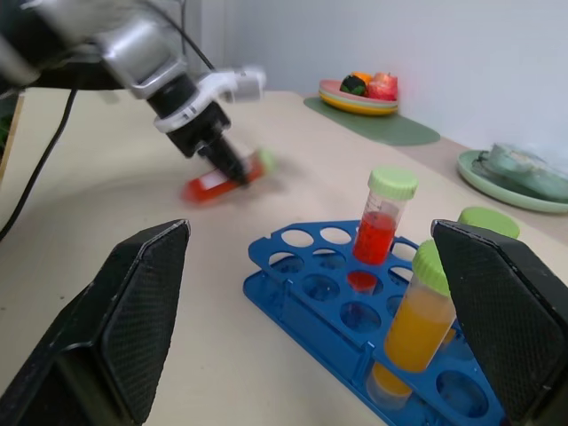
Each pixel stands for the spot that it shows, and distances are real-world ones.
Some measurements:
Q: What is the direct line distance between point (207,139) and point (472,331)?
A: Around 327 millimeters.
Q: Determine whether point (161,313) is positioned at a distance of less than 200 millimeters from the camera. True or false?
A: True.
Q: Nearer to camera: point (289,257), or point (472,331)?
A: Point (472,331).
